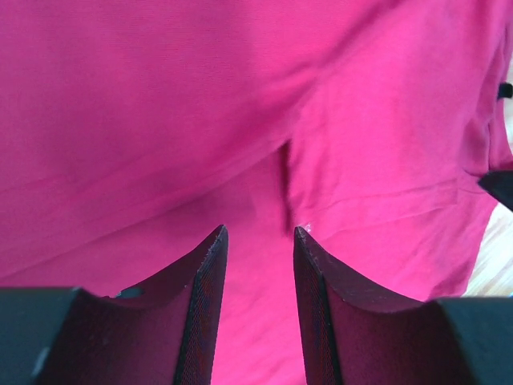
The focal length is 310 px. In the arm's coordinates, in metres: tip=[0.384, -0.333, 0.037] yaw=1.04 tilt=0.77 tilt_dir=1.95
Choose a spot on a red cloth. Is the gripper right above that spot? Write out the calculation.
Red cloth: at (150, 111)
Spot straight below the gripper: (241, 224)
Error right in the image ≈ -0.042 m
Error up in the image ≈ 0.058 m
Image right, in the arm's axes = (cos(yaw), sin(yaw)) = (cos(1.04), sin(1.04)) = (0.506, 0.862)
Image up, in the arm's axes = (-sin(yaw), cos(yaw)) = (-0.862, 0.506)
Move = error right × image right + error up × image up = -0.042 × (0.506, 0.862) + 0.058 × (-0.862, 0.506) = (-0.071, -0.007) m
Goal = tip + move = (0.384, -0.333) + (-0.071, -0.007) = (0.313, -0.340) m
Distance to move = √((-0.071)² + (-0.007)²) = 0.071 m
Lined up (within 0.02 m)? 0.071 ≥ 0.02, so no
